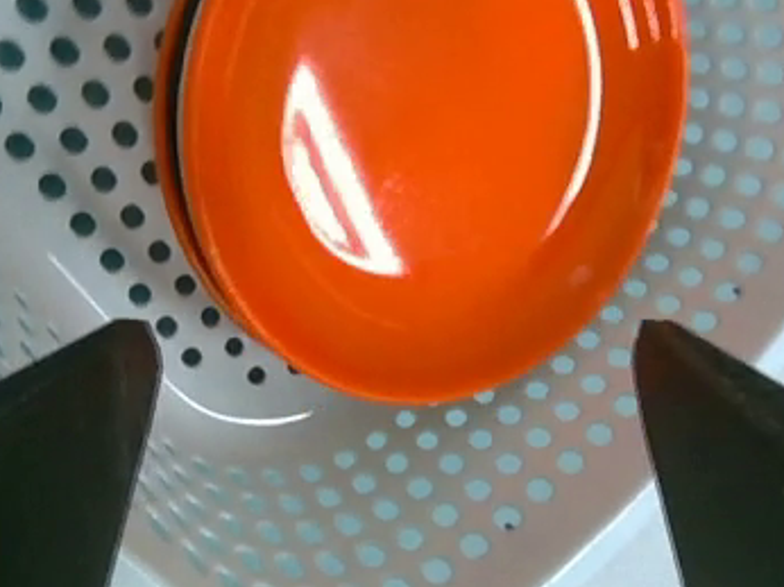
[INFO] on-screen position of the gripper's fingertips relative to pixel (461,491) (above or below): Above.
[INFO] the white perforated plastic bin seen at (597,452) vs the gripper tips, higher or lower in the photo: Lower.
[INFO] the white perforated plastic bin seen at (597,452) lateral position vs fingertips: 5.2 centimetres to the right.
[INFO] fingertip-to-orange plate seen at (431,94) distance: 9.6 centimetres.
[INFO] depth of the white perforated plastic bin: 24.0 centimetres.
